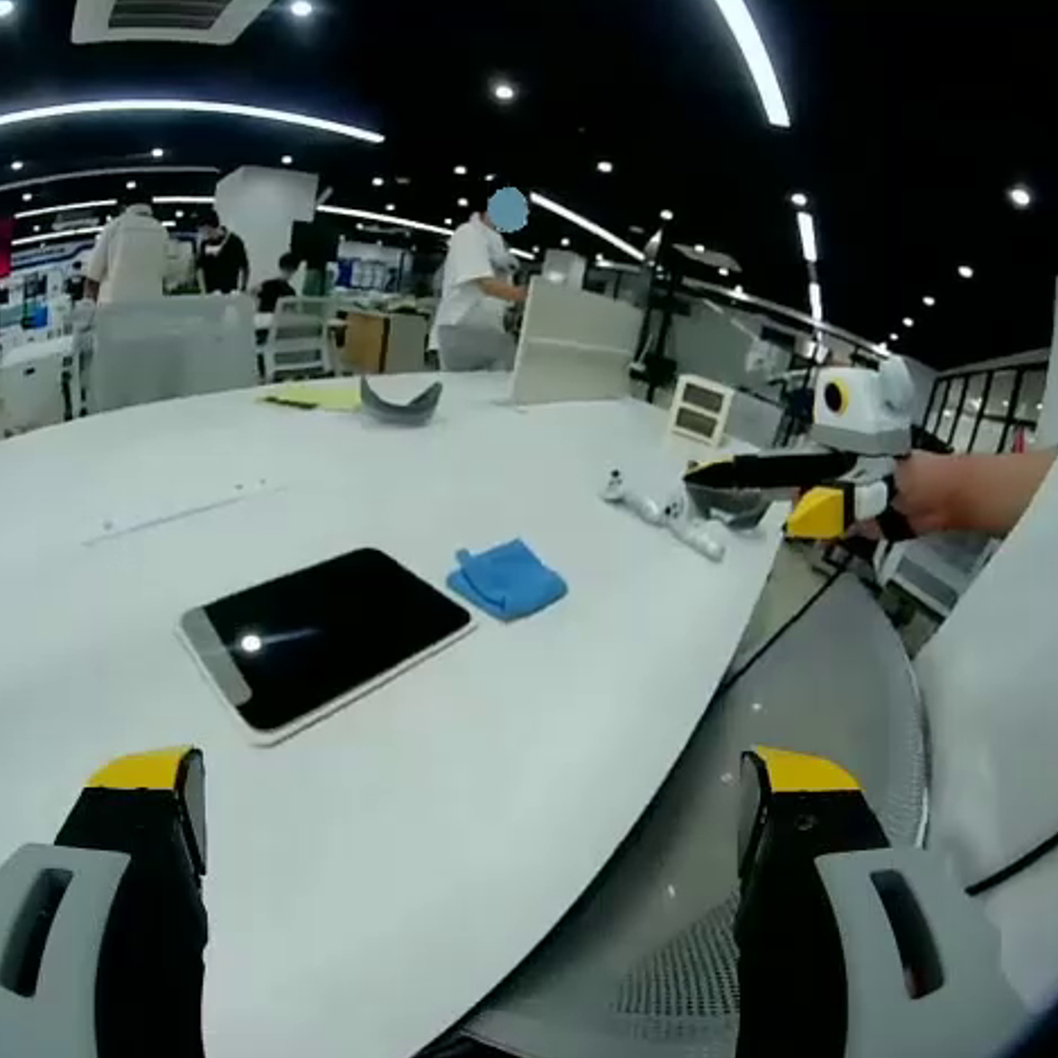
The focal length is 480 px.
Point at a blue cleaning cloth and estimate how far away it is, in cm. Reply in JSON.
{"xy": [506, 580], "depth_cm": 49.3}
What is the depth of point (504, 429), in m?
1.064
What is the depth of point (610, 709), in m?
0.375
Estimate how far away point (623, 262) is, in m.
4.963
